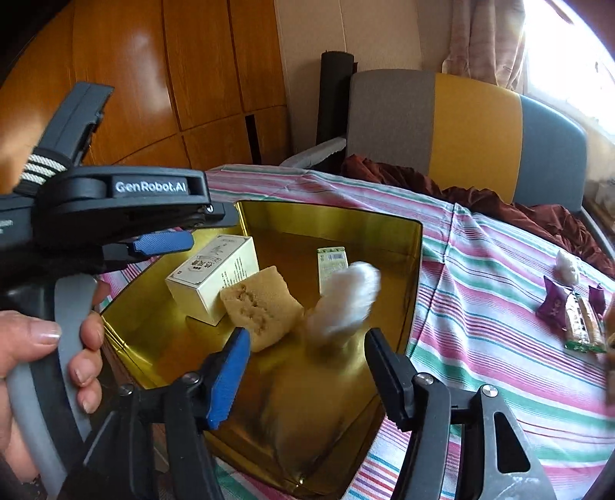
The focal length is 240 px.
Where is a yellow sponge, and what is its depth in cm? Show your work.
Pixel: (261, 304)
Opposite edges: (235, 325), (288, 289)
Apparent size = √((288 − 235)² + (325 − 289)²) = 64 px
Real size ≈ 5.6 cm
Depth = focal length × real size ÷ apparent size = 240 × 5.6 ÷ 64 = 21.0 cm
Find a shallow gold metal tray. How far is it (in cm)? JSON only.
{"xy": [302, 426], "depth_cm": 15.2}
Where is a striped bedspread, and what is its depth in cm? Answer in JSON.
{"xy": [477, 332], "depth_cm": 18.9}
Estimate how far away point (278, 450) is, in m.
0.137
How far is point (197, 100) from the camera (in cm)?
74.4
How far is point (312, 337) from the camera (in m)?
0.201
